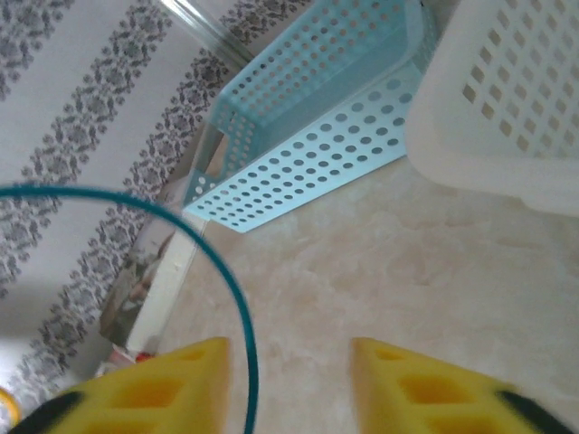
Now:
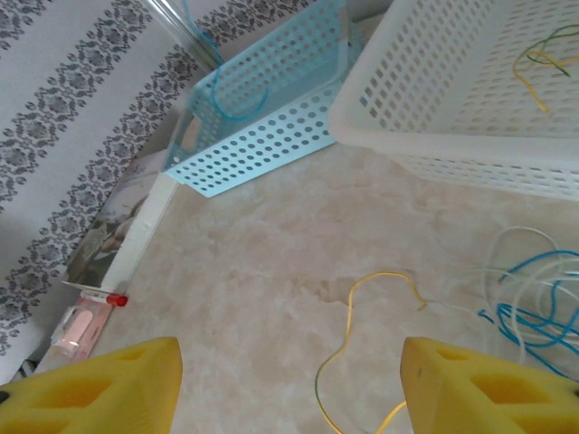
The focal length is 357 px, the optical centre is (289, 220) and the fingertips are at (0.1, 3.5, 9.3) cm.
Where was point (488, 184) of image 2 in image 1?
out of view
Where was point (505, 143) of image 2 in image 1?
out of view
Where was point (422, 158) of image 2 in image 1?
out of view
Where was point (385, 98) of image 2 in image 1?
[507, 81]
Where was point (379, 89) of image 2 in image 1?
[496, 66]
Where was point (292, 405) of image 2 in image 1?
out of view
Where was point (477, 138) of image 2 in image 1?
out of view
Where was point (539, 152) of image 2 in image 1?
out of view
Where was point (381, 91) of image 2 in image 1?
[499, 70]
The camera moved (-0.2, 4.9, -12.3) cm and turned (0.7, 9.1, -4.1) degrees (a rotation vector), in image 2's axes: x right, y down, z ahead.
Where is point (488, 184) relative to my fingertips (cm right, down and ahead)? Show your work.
In image 1: out of view, so can't triangulate
Depth ≈ 27.3 cm
Right of the camera = (x − centre x) × depth ÷ focal length = (488 − 289) × 27.3 ÷ 357 = 15.2 cm
Down from the camera = (y − centre y) × depth ÷ focal length = (184 − 220) × 27.3 ÷ 357 = -2.8 cm
Offset = (right, down, depth) − fingertips = (15.2, -2.8, 27.3) − (0.1, 3.5, 9.3) = (15.1, -6.3, 18.0) cm
Would the fingertips close on that exact spot? no
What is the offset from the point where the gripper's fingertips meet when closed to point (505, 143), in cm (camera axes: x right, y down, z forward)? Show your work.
In image 1: out of view, so can't triangulate
Depth ≈ 18.3 cm
Right of the camera = (x − centre x) × depth ÷ focal length = (505 − 289) × 18.3 ÷ 357 = 11.1 cm
Down from the camera = (y − centre y) × depth ÷ focal length = (143 − 220) × 18.3 ÷ 357 = -3.9 cm
Offset = (right, down, depth) − fingertips = (11.1, -3.9, 18.3) − (0.1, 3.5, 9.3) = (11.0, -7.4, 9.0) cm
Would the fingertips close on that exact spot? no
